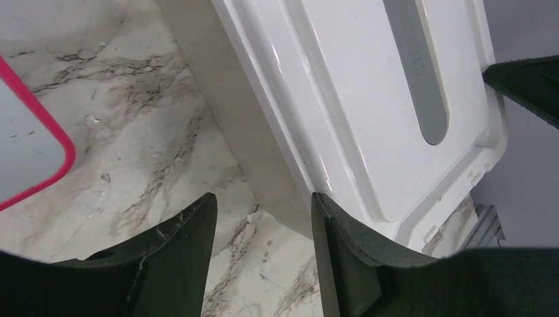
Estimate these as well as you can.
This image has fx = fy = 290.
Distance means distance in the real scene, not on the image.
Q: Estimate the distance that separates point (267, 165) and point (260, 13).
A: about 5.2 inches
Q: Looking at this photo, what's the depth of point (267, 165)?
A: about 9.6 inches
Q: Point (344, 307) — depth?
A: about 3.2 inches
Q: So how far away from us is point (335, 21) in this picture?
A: about 5.8 inches
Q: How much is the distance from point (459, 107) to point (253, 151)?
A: about 6.3 inches
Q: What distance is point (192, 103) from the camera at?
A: about 10.4 inches
